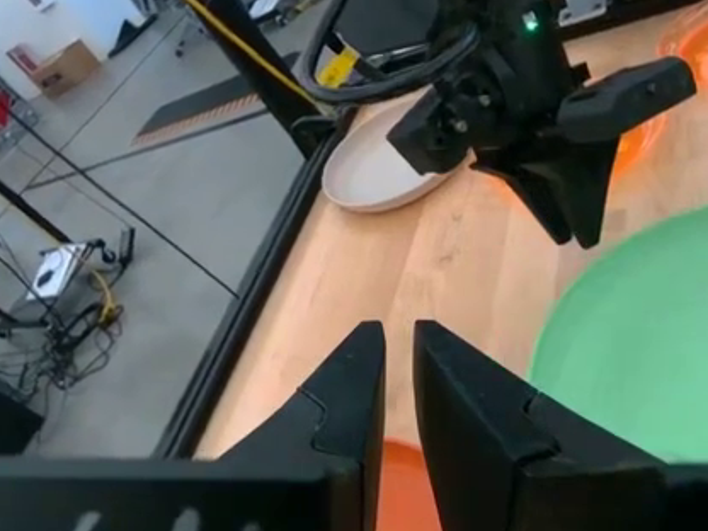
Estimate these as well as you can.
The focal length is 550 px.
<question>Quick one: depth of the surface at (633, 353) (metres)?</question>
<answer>Roughly 0.348 metres from the viewpoint.</answer>
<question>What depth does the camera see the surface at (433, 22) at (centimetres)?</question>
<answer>Depth: 24.8 centimetres.</answer>
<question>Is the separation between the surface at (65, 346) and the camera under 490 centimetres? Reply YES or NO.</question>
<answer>YES.</answer>
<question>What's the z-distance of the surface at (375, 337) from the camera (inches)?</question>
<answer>3.8 inches from the camera.</answer>
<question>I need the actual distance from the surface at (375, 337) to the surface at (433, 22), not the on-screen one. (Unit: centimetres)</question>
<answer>Somewhere around 19.8 centimetres.</answer>
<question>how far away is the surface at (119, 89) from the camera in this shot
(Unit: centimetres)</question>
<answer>It's about 555.2 centimetres away.</answer>
